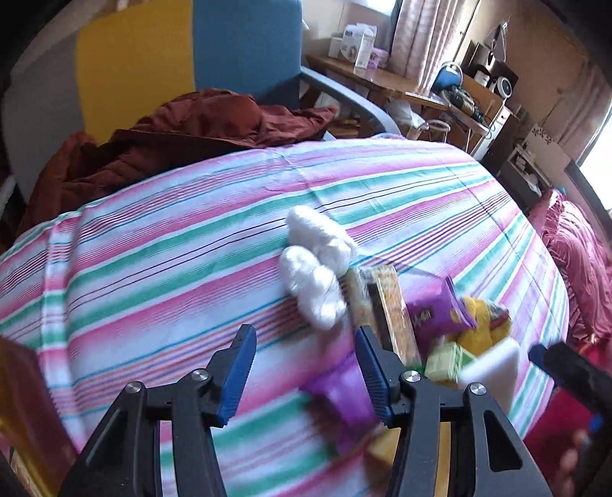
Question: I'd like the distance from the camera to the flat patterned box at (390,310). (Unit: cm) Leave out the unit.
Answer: 18.7

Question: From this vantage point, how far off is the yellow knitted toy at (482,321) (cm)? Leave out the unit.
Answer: 16.9

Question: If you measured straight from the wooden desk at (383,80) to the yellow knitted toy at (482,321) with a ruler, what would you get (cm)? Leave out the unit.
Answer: 93.5

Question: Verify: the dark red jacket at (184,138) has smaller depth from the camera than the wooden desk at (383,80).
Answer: yep

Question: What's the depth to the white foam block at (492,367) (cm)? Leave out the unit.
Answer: 11.6

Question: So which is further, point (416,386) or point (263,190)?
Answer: point (263,190)

